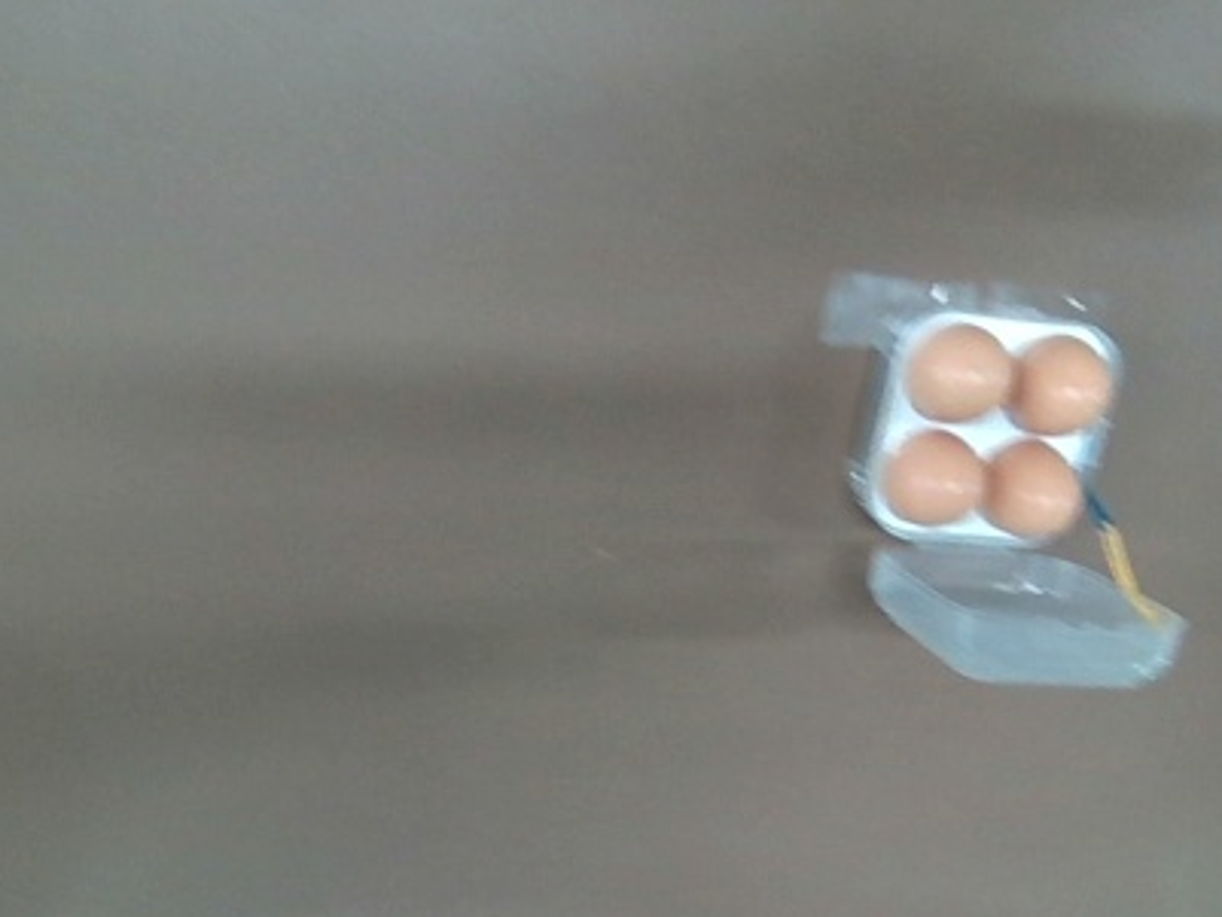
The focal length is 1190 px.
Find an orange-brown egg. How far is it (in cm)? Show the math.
Pixel: (1031, 479)
Endpoints: (985, 490), (1080, 490)
Span in the image = 1080 − 985 = 95 px
Physical span ≈ 3.9 cm
Depth = focal length × physical span ÷ span in the image = 1190 × 3.9 ÷ 95 = 48.9 cm
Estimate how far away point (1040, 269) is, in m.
0.51
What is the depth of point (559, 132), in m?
0.46
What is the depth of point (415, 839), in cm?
58.2
